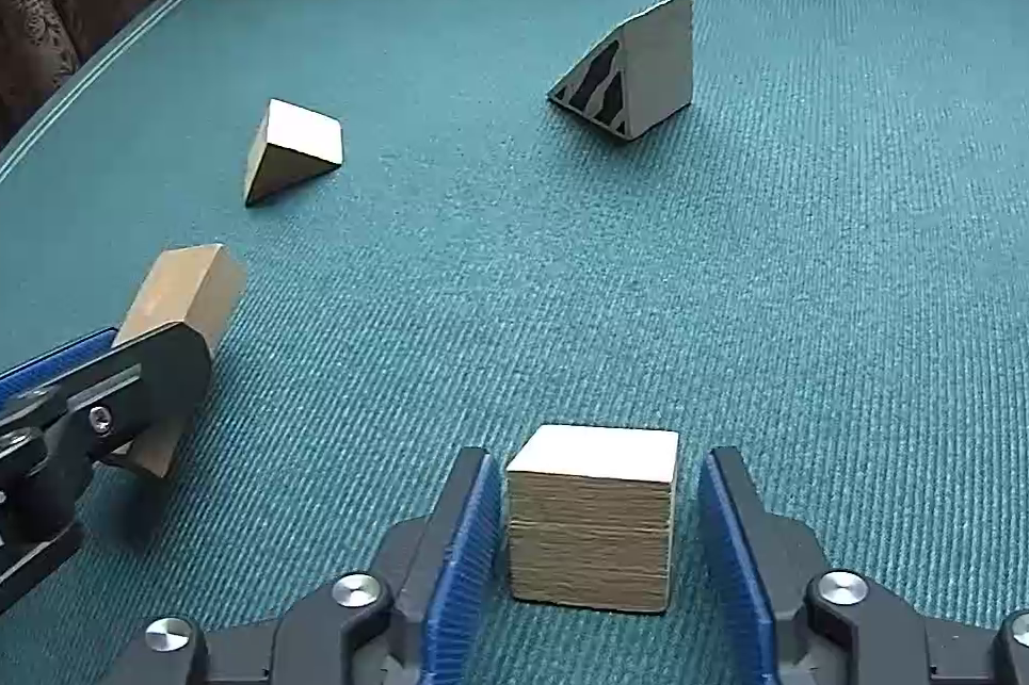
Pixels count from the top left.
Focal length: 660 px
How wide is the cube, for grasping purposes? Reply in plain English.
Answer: Approximately 3.0 cm.
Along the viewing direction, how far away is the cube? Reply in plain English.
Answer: 11.1 cm.
